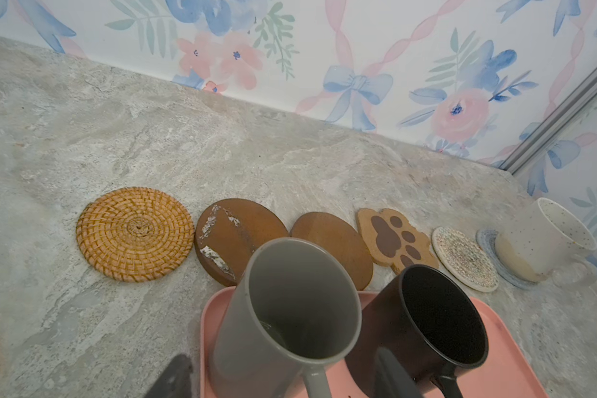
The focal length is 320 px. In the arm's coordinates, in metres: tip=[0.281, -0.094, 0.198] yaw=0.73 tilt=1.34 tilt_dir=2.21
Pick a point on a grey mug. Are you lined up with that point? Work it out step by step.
Grey mug: pixel (289, 332)
Going straight down, the gripper lands: below the image
Offset right in the image ≈ 0.073 m
Offset up in the image ≈ 0.100 m
Image right, in the arm's axes = (cos(yaw), sin(yaw)) = (cos(0.73), sin(0.73)) = (0.745, 0.667)
Image up, in the arm's axes = (-sin(yaw), cos(yaw)) = (-0.667, 0.745)
Move = offset right × image right + offset up × image up = 0.073 × (0.745, 0.667) + 0.100 × (-0.667, 0.745) = (-0.012, 0.123) m
New position = tip + move = (0.281, -0.094) + (-0.012, 0.123) = (0.269, 0.029) m
Distance to move = √((-0.012)² + 0.123²) = 0.124 m
Lined up (within 0.02 m)? 0.124 ≥ 0.02, so no
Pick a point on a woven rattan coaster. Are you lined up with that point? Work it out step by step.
Woven rattan coaster: pixel (135, 228)
Going straight down, the gripper lands: below the image
Offset right in the image ≈ -0.082 m
Offset up in the image ≈ 0.180 m
Image right, in the arm's axes = (cos(yaw), sin(yaw)) = (cos(0.73), sin(0.73)) = (0.745, 0.667)
Image up, in the arm's axes = (-sin(yaw), cos(yaw)) = (-0.667, 0.745)
Move = offset right × image right + offset up × image up = -0.082 × (0.745, 0.667) + 0.180 × (-0.667, 0.745) = (-0.181, 0.079) m
New position = tip + move = (0.281, -0.094) + (-0.181, 0.079) = (0.100, -0.015) m
Distance to move = √((-0.181)² + 0.079²) = 0.197 m
Lined up (within 0.02 m)? 0.197 ≥ 0.02, so no
